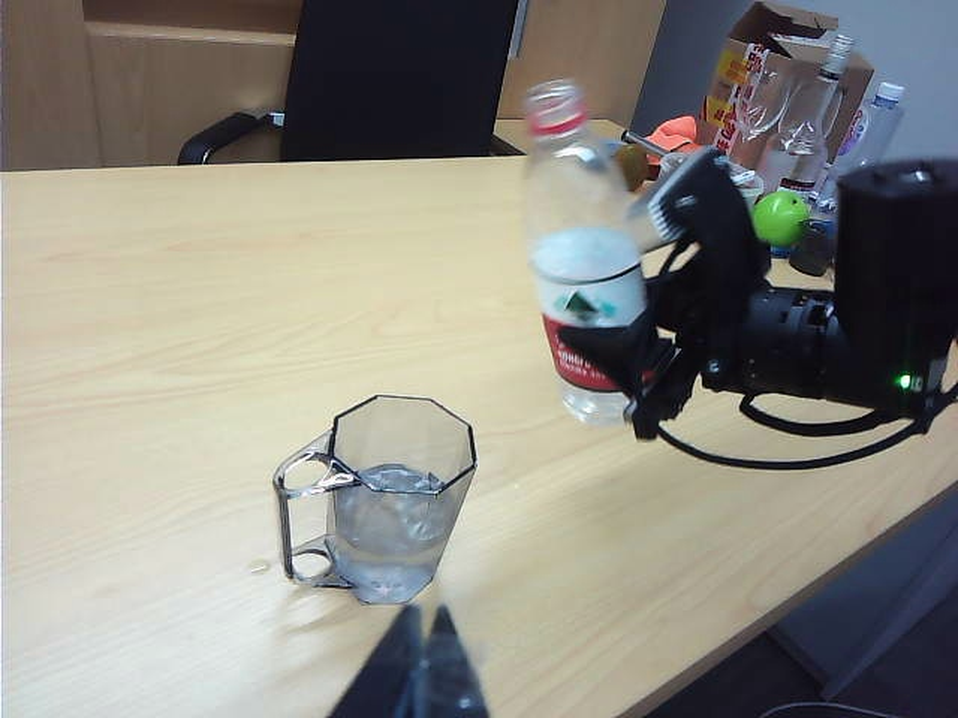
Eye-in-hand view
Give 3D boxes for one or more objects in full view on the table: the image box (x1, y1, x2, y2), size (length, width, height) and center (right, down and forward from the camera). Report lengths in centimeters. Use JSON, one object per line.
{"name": "clear glass mug", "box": [272, 395, 476, 603], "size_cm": [10.2, 7.2, 10.3], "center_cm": [-6.2, 8.4, 39.3]}

